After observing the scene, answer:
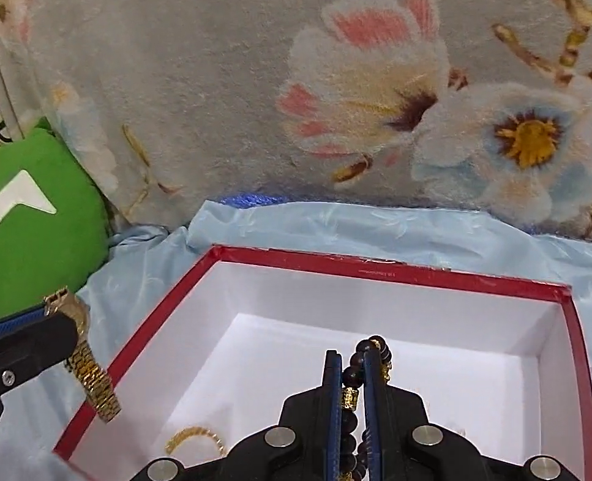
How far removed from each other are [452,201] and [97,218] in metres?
0.513

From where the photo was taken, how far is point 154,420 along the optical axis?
28.9 cm

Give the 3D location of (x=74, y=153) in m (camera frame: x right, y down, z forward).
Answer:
(-0.353, -0.140, 0.515)

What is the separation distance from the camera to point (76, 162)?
0.533m

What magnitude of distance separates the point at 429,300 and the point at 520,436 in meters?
0.140

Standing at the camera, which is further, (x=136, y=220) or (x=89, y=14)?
(x=136, y=220)

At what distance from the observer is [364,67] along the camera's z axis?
0.328 m

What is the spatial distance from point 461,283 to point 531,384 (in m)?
0.115

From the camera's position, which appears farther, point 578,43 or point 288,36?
point 288,36

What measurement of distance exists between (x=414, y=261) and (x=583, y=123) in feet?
0.750

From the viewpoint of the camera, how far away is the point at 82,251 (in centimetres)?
52.0

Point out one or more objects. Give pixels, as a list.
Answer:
- dark bead bracelet (352,409)
- gold bangle (195,437)

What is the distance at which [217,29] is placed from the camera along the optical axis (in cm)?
34.1

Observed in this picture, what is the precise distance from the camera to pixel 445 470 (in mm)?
60

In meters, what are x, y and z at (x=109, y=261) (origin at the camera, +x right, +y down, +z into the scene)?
(-0.309, 0.028, 0.573)

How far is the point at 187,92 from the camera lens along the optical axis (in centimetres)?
40.6

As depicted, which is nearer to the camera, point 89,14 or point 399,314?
point 399,314

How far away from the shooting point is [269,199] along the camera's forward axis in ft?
1.588
